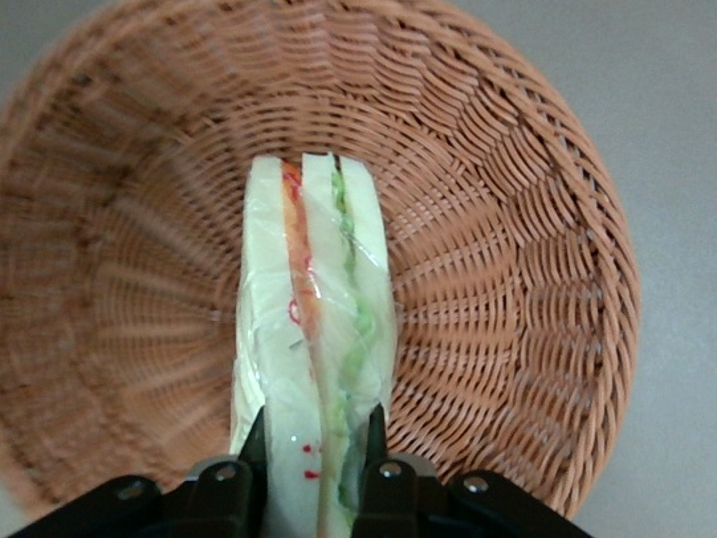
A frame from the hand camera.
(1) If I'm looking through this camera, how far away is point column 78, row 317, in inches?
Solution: About 10.4 in
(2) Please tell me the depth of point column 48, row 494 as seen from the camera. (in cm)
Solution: About 24.2 cm
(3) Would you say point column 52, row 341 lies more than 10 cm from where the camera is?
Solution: Yes
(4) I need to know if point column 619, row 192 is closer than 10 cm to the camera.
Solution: No
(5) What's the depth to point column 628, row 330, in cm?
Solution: About 20.0 cm
